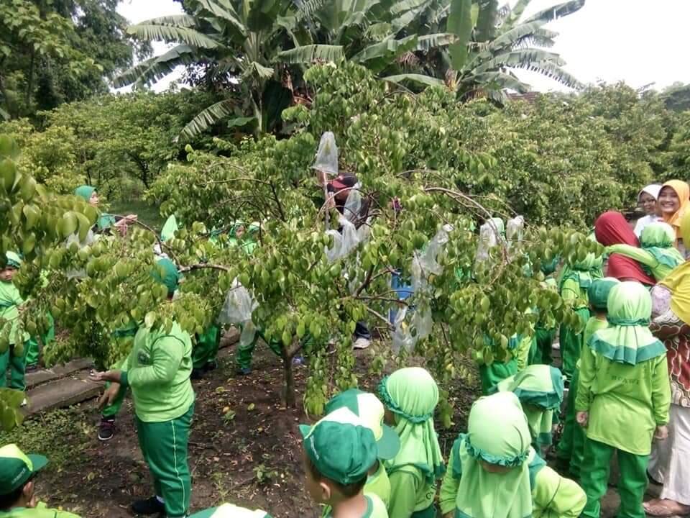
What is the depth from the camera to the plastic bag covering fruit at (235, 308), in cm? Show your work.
Edge pixels: (240, 282), (240, 345)
Actual size across the view ≈ 36.5 cm
Size in the image = 345 − 282 = 63 px
Focal length ≈ 510 px
Distance = focal length × actual size / size in the image = 510 × 36.5 / 63 = 295.5 cm
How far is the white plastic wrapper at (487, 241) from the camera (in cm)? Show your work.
Edge pixels: (493, 217), (481, 260)
Actual size across the view ≈ 22.9 cm
Size in the image = √((493 − 481)² + (260 − 217)²) = 45 px
Distance = focal length × actual size / size in the image = 510 × 22.9 / 45 = 259.5 cm
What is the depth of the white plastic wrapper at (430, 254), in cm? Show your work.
Edge pixels: (442, 226), (423, 289)
Actual size across the view ≈ 35.2 cm
Size in the image = √((442 − 423)² + (289 − 226)²) = 66 px
Distance = focal length × actual size / size in the image = 510 × 35.2 / 66 = 272.0 cm
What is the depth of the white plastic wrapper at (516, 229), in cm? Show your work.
Edge pixels: (518, 215), (518, 241)
Actual size across the view ≈ 13.2 cm
Size in the image = 241 − 215 = 26 px
Distance = focal length × actual size / size in the image = 510 × 13.2 / 26 = 258.9 cm
